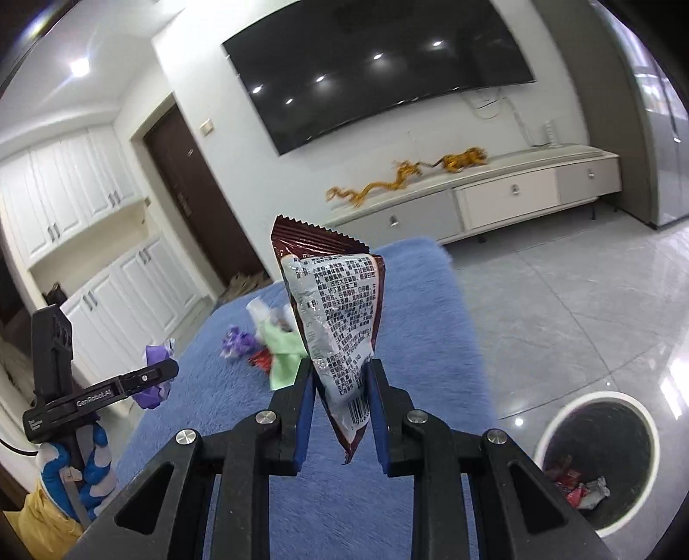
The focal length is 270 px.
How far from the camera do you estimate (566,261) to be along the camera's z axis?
84.6 centimetres

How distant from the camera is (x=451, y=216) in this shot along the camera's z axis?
1114 millimetres

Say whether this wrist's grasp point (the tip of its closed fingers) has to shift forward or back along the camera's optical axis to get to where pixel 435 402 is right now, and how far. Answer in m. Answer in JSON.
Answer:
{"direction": "forward", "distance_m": 0.084}

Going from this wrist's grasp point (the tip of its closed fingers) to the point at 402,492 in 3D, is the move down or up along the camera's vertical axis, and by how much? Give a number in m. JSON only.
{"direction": "down", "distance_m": 0.109}

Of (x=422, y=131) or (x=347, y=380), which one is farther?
(x=422, y=131)

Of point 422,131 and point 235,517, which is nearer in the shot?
point 235,517

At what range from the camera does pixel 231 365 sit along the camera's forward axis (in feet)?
1.360

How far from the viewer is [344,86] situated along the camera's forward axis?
1002mm

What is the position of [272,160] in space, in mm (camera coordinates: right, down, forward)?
(-384, -792, 1328)

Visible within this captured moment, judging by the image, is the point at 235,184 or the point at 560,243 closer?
the point at 560,243

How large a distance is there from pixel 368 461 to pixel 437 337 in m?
0.151

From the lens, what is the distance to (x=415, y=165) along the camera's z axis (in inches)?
45.87

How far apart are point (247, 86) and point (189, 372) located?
4.647 feet

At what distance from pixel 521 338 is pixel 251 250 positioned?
2243mm

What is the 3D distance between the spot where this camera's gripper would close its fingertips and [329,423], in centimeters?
14.6

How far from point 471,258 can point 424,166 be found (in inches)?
20.80

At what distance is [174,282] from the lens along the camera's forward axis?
2.155 metres

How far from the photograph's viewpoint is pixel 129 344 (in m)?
1.573

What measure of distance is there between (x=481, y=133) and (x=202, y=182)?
2244mm

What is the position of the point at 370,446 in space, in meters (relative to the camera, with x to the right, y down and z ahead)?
(0.026, 0.129, 0.206)

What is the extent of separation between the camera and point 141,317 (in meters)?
1.735

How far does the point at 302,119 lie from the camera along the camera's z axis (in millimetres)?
1125

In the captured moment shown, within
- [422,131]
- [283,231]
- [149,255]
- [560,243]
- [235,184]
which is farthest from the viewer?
[149,255]

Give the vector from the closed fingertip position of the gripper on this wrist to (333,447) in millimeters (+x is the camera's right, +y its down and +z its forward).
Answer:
(-7, 101, 90)

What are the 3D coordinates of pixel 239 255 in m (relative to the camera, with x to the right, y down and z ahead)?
(-0.978, -0.428, 2.414)

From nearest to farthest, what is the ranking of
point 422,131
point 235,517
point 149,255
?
point 235,517 → point 422,131 → point 149,255

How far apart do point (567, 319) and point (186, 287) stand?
2825mm
